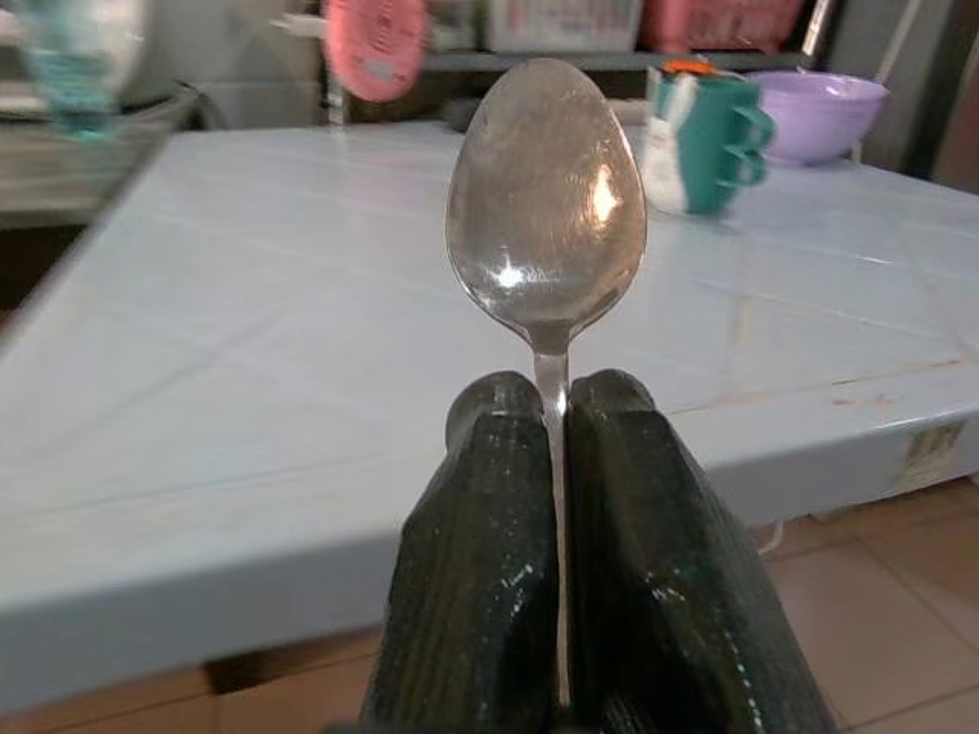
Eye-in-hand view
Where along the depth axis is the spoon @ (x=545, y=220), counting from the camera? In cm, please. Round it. 12 centimetres.
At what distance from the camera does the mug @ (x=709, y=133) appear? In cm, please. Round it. 42 centimetres.
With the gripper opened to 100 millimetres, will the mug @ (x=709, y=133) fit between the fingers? Yes.
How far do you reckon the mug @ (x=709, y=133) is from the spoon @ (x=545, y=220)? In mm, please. 362 millimetres.
